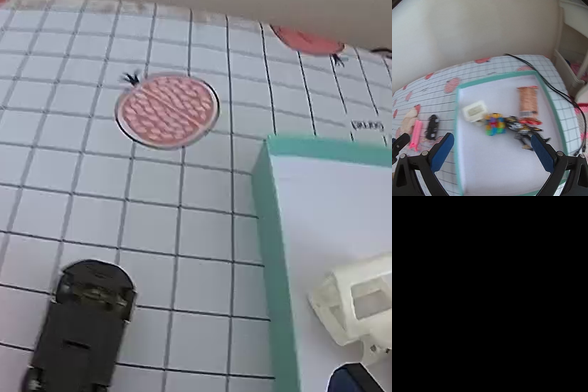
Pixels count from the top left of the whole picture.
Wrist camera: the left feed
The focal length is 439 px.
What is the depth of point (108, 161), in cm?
24.5
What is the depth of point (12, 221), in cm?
22.4
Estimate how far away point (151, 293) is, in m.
0.210
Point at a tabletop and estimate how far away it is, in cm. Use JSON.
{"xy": [15, 180], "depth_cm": 23.6}
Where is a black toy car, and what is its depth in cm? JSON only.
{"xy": [80, 347], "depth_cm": 17.2}
